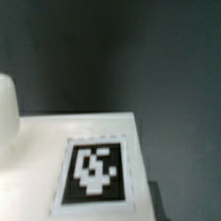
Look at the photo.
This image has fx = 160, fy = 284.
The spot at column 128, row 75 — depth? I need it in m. 0.131m
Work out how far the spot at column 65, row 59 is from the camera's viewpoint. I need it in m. 0.131m
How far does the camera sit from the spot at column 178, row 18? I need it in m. 0.120m
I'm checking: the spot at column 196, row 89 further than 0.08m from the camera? Yes
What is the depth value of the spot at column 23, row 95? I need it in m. 0.139m
